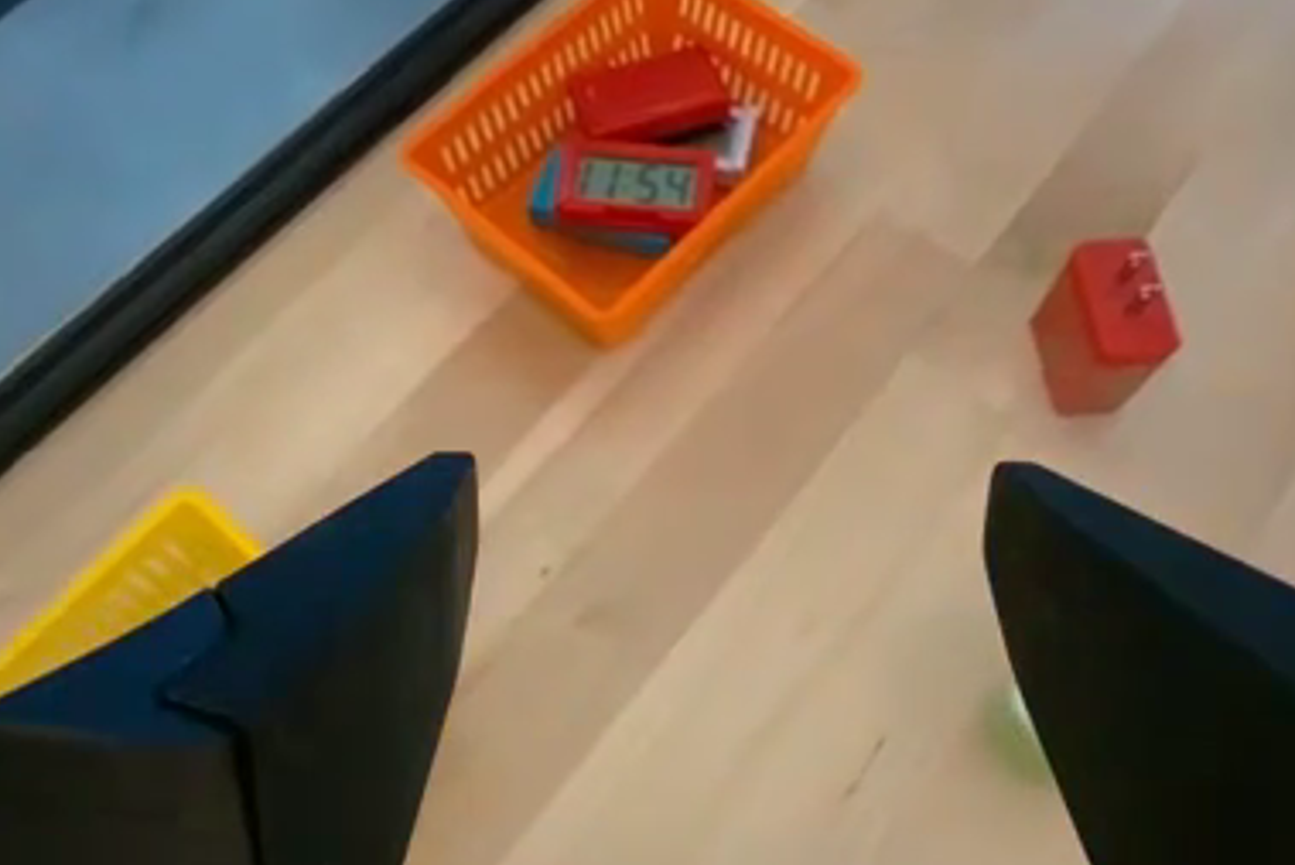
The span of the red block at pixel [1105, 323] from edge to edge is 2 inches.
Seen from the camera, the yellow tray at pixel [186, 545] lies at a depth of 14 inches.
The real-world distance between the greenish display at pixel [640, 182] and the red block at pixel [1105, 323] is approximately 7 inches.
Out of the orange tray at pixel [664, 8] and the red block at pixel [1105, 323], the one further from the camera is the orange tray.
